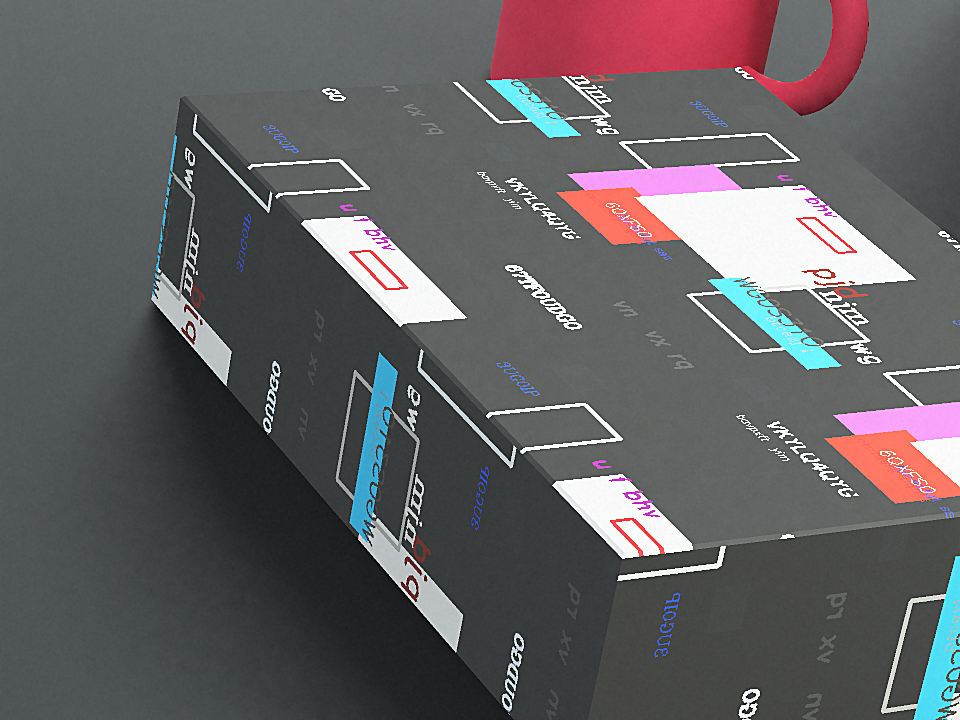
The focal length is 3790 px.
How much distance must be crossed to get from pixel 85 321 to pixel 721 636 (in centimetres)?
22.0

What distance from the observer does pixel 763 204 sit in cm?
91.4

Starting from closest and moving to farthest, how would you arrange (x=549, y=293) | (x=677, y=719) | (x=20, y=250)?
(x=677, y=719), (x=549, y=293), (x=20, y=250)

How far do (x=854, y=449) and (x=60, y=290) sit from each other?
0.747 feet

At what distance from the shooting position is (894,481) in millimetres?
796

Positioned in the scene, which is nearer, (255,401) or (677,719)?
(677,719)

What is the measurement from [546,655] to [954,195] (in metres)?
0.35

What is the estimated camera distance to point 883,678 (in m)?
0.80

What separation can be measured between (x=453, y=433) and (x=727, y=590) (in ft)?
0.25

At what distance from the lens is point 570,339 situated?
2.725ft

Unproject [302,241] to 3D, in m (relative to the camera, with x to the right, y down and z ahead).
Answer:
(-0.040, -0.027, 0.862)

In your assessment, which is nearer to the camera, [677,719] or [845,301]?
[677,719]

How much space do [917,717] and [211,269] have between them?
20.8 cm

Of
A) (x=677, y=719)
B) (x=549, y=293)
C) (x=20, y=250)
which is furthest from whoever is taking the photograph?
(x=20, y=250)

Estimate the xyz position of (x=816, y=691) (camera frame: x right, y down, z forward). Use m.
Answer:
(0.070, 0.069, 0.794)

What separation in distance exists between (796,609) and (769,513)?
0.84 inches

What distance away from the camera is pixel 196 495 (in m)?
0.86

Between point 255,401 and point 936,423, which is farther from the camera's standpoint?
point 255,401

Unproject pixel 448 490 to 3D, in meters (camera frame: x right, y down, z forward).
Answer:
(-0.007, 0.028, 0.811)

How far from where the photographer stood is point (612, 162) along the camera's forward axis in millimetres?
921

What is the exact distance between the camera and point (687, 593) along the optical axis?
30.02 inches

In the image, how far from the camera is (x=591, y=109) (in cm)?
94.8

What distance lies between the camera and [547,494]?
2.537ft
